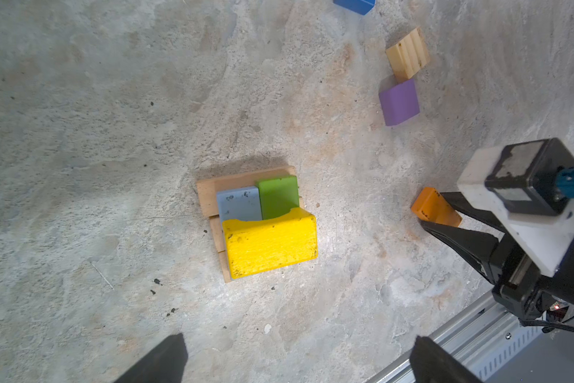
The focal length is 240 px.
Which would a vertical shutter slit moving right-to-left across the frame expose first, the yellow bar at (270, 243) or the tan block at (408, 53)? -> the tan block
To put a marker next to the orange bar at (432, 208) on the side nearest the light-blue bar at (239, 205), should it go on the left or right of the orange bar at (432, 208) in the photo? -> left
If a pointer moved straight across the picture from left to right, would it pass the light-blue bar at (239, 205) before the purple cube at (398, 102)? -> yes
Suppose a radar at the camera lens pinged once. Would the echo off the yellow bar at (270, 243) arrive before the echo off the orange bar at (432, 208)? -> yes
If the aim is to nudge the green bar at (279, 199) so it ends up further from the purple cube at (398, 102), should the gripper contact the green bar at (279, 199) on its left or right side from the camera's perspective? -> right
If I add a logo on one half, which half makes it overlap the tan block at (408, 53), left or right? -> right
